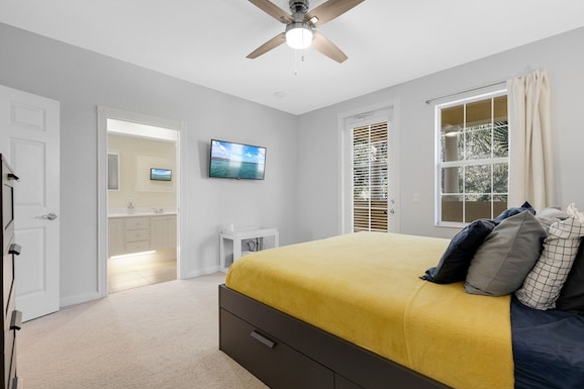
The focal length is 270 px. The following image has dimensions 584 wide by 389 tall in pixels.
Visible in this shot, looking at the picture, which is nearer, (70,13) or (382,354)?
(382,354)

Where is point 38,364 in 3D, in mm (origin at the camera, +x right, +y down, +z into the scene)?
(-1712, 1151, 1874)

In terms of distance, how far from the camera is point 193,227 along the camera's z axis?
389 centimetres

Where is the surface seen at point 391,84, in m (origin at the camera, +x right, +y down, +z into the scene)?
(1.42, -1.57, 3.85)

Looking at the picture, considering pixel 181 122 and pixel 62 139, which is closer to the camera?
pixel 62 139

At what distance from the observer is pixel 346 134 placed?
464 cm

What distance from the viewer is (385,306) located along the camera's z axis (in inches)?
44.8

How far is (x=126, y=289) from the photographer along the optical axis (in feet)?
11.1

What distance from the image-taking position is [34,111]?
2627mm

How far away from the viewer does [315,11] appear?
2.06m

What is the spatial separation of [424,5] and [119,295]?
422cm

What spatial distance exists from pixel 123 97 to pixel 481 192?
444cm

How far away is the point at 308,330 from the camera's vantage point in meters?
1.38

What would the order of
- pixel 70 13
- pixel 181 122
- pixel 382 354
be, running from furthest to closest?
pixel 181 122
pixel 70 13
pixel 382 354

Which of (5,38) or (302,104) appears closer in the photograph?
(5,38)

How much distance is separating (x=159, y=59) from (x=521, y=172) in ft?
13.6

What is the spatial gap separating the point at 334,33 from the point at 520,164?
2.31m

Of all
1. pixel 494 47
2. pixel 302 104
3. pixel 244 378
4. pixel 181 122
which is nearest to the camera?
pixel 244 378

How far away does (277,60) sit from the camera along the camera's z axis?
3.17 meters

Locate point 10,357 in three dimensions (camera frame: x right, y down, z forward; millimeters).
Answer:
(-1153, 668, 1138)

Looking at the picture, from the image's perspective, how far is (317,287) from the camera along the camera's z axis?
1414 mm

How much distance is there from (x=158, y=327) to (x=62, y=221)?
1586mm

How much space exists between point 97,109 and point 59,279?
1.85 m
